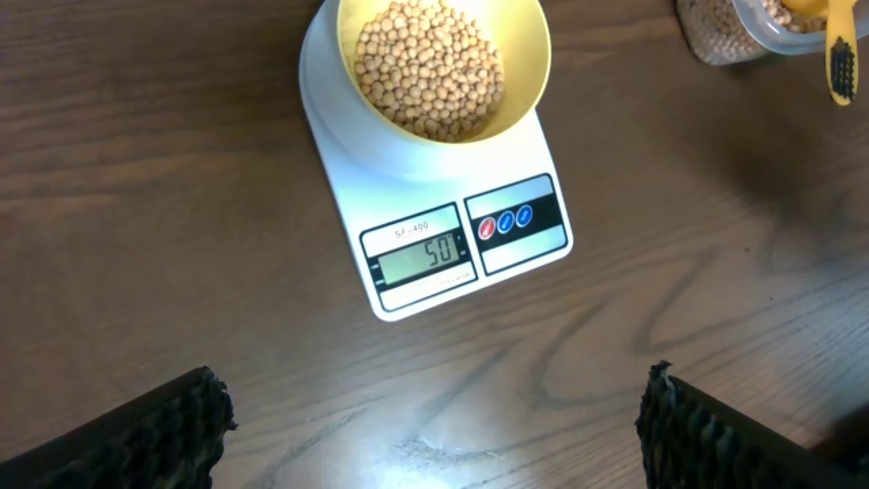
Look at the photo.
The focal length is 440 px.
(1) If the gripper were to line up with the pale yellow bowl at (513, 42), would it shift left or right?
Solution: Right
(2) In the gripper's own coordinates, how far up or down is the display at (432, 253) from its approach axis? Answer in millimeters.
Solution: Down 61 millimeters
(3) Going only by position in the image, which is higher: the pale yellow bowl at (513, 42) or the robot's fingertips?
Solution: The pale yellow bowl at (513, 42)
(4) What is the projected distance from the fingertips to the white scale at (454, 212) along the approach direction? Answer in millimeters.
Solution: Roughly 203 millimeters
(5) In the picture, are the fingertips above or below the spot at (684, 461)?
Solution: Above
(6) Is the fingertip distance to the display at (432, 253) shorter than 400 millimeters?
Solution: Yes
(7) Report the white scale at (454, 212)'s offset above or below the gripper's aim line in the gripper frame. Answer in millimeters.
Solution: Down 38 millimeters
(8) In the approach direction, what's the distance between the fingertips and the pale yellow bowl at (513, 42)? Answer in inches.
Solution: Roughly 9.0 inches
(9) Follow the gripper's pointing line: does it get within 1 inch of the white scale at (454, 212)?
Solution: No
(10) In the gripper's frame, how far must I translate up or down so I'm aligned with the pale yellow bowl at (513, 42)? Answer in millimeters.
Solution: Up 65 millimeters
